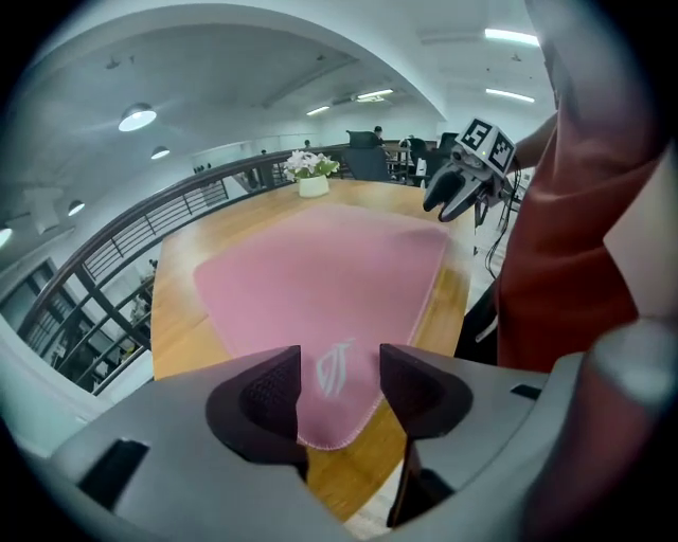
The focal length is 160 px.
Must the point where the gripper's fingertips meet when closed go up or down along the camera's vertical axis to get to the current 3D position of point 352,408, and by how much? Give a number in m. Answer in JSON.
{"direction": "down", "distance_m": 0.057}

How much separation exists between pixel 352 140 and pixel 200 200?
16.823 feet

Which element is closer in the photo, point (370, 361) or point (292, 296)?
point (370, 361)

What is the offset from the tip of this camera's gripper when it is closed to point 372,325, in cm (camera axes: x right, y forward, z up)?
(2.7, 5.0, -0.7)

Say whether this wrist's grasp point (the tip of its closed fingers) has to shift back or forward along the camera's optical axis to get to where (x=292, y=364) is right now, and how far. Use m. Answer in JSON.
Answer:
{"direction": "back", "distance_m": 0.032}

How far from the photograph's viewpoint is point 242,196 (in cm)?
88.7

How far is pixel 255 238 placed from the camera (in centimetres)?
35.0

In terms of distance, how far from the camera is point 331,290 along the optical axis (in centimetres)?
20.4

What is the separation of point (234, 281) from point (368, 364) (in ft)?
0.760

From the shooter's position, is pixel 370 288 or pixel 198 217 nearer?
pixel 370 288

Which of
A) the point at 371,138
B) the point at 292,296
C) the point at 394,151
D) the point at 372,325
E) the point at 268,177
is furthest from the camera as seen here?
the point at 394,151

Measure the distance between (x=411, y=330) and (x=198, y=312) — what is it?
281 mm

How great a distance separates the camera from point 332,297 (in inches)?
7.63

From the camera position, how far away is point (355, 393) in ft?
0.364

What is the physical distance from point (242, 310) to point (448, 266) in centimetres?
30.5

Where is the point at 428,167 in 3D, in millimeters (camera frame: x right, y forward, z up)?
(948, 1394, 1064)

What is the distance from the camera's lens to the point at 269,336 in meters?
0.157

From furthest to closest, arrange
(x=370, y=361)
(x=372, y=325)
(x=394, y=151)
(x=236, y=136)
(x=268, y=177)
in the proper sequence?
(x=236, y=136), (x=394, y=151), (x=268, y=177), (x=372, y=325), (x=370, y=361)

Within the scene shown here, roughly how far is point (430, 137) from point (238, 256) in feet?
19.449

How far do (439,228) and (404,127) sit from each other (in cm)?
590.9

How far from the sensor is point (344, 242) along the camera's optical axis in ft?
0.965

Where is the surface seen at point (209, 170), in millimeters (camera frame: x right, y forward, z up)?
(-729, 672, 552)

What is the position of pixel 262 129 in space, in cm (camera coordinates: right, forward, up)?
(-255.4, 405.0, 466.2)

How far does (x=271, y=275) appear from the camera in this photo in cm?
23.7

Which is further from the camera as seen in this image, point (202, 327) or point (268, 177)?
point (268, 177)

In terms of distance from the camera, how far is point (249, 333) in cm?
15.9

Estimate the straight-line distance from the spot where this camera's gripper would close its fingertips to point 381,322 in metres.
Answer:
0.064
